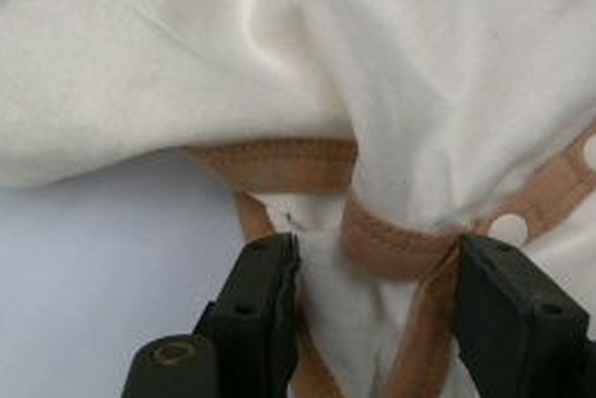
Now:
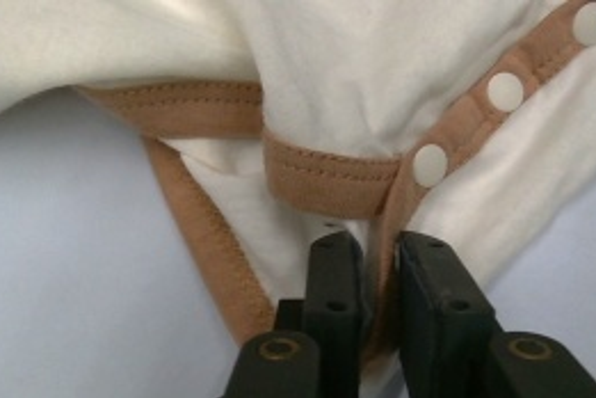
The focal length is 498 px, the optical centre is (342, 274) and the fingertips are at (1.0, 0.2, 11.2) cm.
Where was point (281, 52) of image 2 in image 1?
[379, 124]
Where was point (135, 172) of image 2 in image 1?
[225, 222]
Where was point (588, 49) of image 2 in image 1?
out of view
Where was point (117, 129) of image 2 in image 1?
[213, 183]
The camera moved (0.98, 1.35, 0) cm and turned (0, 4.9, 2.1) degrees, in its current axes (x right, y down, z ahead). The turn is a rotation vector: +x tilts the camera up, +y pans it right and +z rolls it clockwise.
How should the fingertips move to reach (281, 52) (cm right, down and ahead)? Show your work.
Same point in image 1: (379, 124)
Lens distortion: small
Without the rotation = (379, 124) rotated by (0, -4.9, -2.1) degrees = (331, 124)
Parallax in y = 124 - 52 = 72 px
Pixels from centre = 124 - 274 = -150 px
Depth = (focal length · move down - pixels from centre · move ahead) / parallax = (498 · 1.35 - (-150) · 0) / 72 = (672.3 - 0) / 72 = 672.3 / 72 = 9.3 cm
Right of the camera = (x - centre x) · depth / focal length = (281 - 342) · 9.3 / 498 = -1.1 cm
Down from the camera = (y - centre y) · depth / focal length = (52 - 274) · 9.3 / 498 = -4.1 cm
From the fingertips = (right, down, depth) - fingertips = (-1.1, -4.1, 9.3) - (1.0, 0.2, 11.2) = (-2.1, -4.3, -1.9) cm
If I closed now, would that point be between the fingertips? no
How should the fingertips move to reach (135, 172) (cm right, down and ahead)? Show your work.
Same point in image 1: (225, 222)
Lens distortion: small
Without the rotation = (225, 222) rotated by (0, -4.9, -2.1) degrees = (177, 226)
Parallax in y = 226 - 172 = 54 px
Pixels from centre = 226 - 274 = -48 px
Depth = (focal length · move down - pixels from centre · move ahead) / parallax = (498 · 1.35 - (-48) · 0) / 54 = (672.3 - 0) / 54 = 672.3 / 54 = 12.4 cm
Right of the camera = (x - centre x) · depth / focal length = (135 - 342) · 12.4 / 498 = -5.2 cm
Down from the camera = (y - centre y) · depth / focal length = (172 - 274) · 12.4 / 498 = -2.5 cm
From the fingertips = (right, down, depth) - fingertips = (-5.2, -2.5, 12.4) - (1.0, 0.2, 11.2) = (-6.2, -2.7, 1.2) cm
If I closed now, would that point be between the fingertips? no
